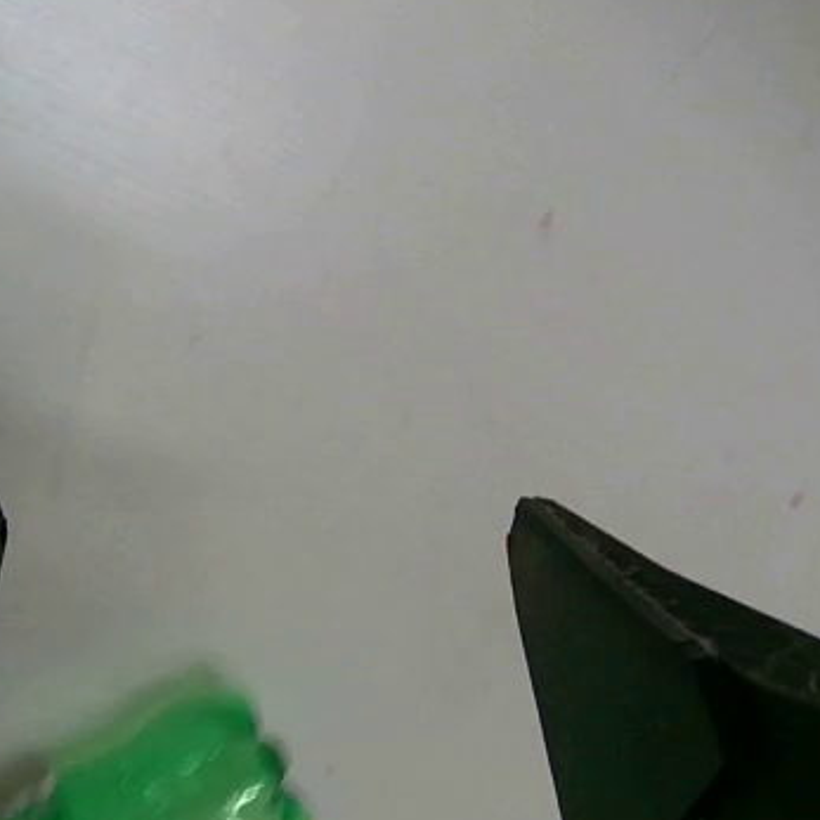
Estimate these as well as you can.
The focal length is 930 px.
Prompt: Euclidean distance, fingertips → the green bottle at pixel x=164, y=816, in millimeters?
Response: 168 millimeters

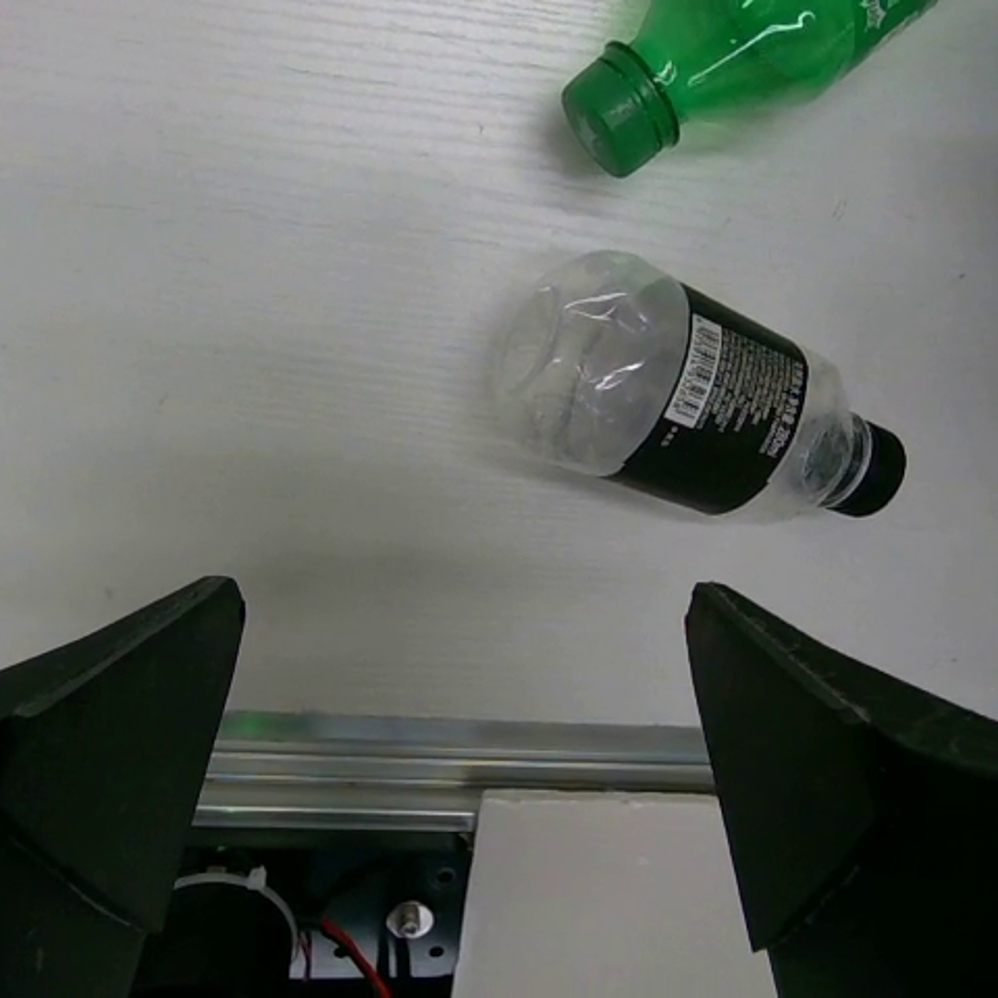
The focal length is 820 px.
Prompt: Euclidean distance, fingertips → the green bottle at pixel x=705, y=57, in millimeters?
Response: 160 millimeters

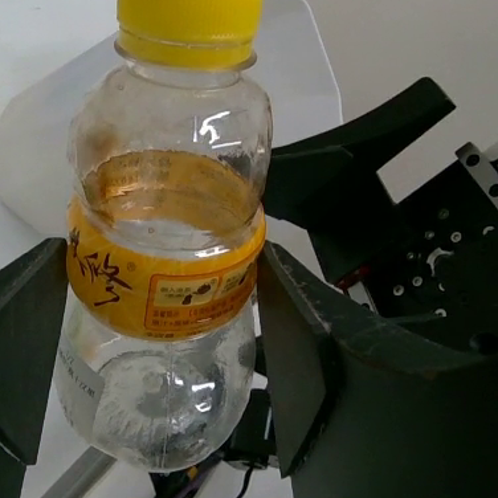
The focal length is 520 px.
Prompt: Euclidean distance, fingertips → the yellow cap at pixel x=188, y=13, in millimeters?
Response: 68 millimeters

